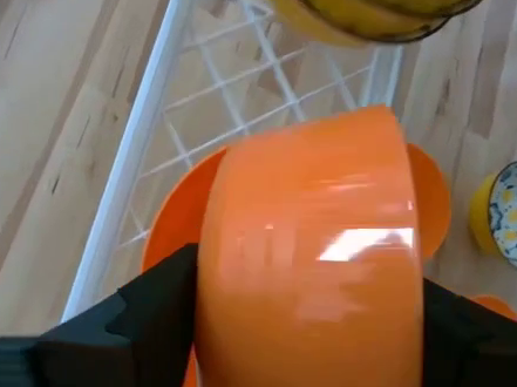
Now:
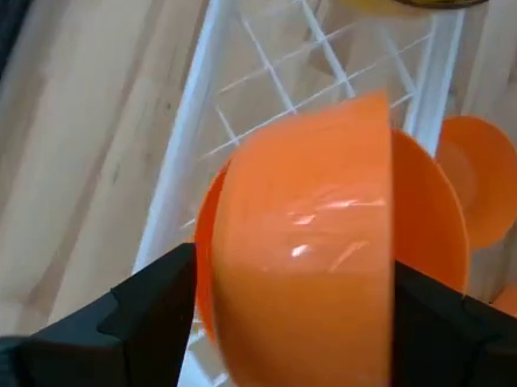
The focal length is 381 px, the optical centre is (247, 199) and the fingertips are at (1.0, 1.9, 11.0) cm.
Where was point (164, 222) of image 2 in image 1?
[108, 236]
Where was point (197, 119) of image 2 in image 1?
[147, 131]
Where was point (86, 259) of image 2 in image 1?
[17, 274]
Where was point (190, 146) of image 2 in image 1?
[138, 158]
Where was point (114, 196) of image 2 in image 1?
[51, 207]
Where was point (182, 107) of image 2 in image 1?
[131, 118]
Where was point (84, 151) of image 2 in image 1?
[21, 159]
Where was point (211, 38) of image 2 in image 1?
[165, 49]
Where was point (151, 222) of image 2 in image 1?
[94, 236]
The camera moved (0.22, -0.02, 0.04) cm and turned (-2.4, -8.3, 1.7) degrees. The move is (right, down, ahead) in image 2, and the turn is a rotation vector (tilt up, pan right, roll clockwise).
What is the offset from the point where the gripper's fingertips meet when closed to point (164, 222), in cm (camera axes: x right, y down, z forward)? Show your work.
In image 1: (108, 236)
Lens distortion: small
With the camera's turn undone = (108, 236) rotated by (2.4, 8.3, -1.7) degrees = (169, 222)
Shift in x = 169 - 164 = 5 px, too small to triangulate
Depth ≈ 17.7 cm
Right of the camera = (x - centre x) · depth / focal length = (164 - 247) · 17.7 / 381 = -3.9 cm
Down from the camera = (y - centre y) · depth / focal length = (222 - 199) · 17.7 / 381 = 1.1 cm
Offset = (right, down, depth) - fingertips = (-3.9, 1.1, 17.7) - (1.0, 1.9, 11.0) = (-4.9, -0.8, 6.7) cm
Between the fingers? no
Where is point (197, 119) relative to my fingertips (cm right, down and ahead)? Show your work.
In image 1: (147, 131)
Lens distortion: small
With the camera's turn undone = (147, 131) rotated by (2.4, 8.3, -1.7) degrees = (202, 119)
Shift in x = 202 - 197 = 5 px, too small to triangulate
Depth ≈ 18.5 cm
Right of the camera = (x - centre x) · depth / focal length = (197 - 247) · 18.5 / 381 = -2.4 cm
Down from the camera = (y - centre y) · depth / focal length = (119 - 199) · 18.5 / 381 = -3.9 cm
Offset = (right, down, depth) - fingertips = (-2.4, -3.9, 18.5) - (1.0, 1.9, 11.0) = (-3.4, -5.8, 7.5) cm
Between the fingers? no
